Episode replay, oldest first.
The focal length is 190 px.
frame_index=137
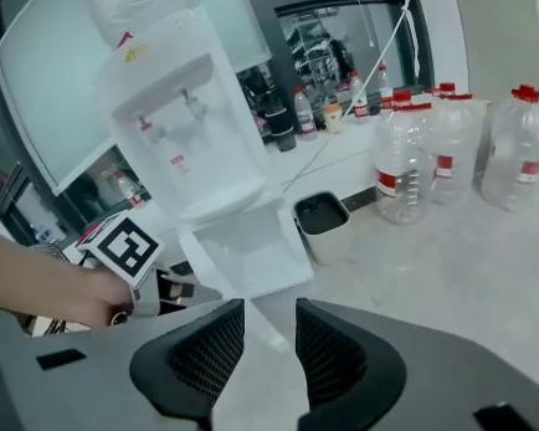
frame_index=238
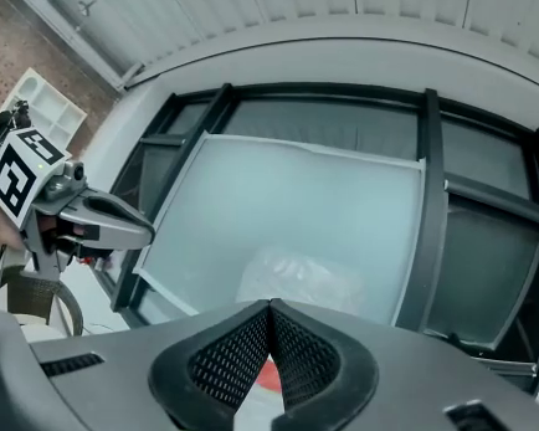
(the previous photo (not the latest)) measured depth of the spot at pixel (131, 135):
34.4 centimetres
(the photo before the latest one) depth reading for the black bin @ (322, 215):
75.6 centimetres
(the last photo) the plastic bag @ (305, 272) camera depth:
31.4 centimetres
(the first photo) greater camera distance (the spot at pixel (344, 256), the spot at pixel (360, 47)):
the spot at pixel (360, 47)
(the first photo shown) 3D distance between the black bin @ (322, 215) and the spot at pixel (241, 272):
40.0 centimetres
